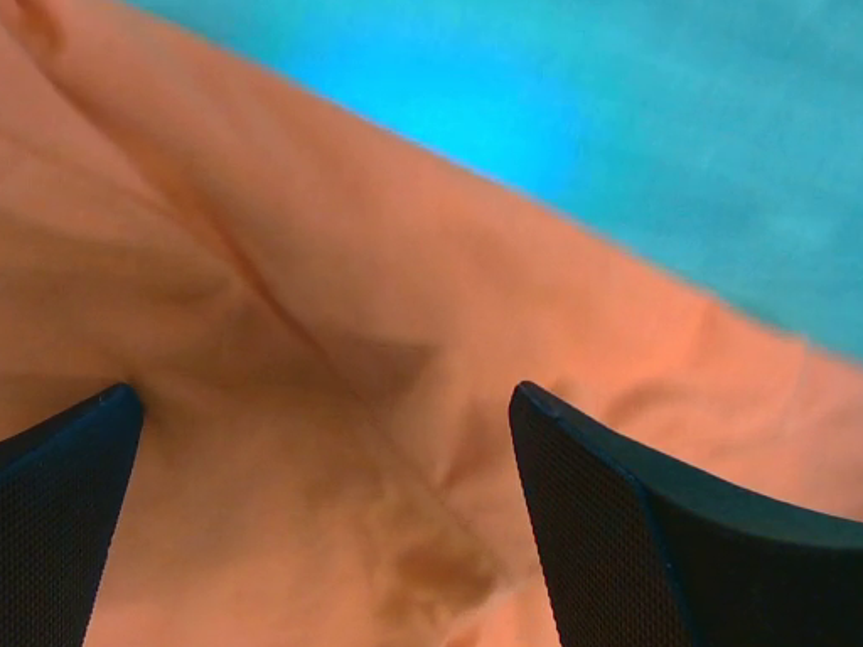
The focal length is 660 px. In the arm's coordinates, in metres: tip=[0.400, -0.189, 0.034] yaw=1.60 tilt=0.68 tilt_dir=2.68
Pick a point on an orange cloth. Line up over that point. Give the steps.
Orange cloth: pixel (63, 201)
Where the gripper would land: (301, 377)
Error right in the picture ≈ -0.049 m
Error up in the picture ≈ 0.044 m
Picture right, in the arm's axes = (cos(yaw), sin(yaw)) = (cos(1.60), sin(1.60)) = (-0.029, 1.000)
Picture up, in the arm's axes = (-sin(yaw), cos(yaw)) = (-1.000, -0.029)
Move = error right * picture right + error up * picture up = -0.049 * (-0.029, 1.000) + 0.044 * (-1.000, -0.029) = (-0.043, -0.050) m
Goal = tip + move = (0.400, -0.189) + (-0.043, -0.050) = (0.357, -0.239) m
Length of the move = sqrt((-0.043)^2 + (-0.050)^2) = 0.066 m
Lined up before the move (within 0.02 m)? 0.066 >= 0.02, so no
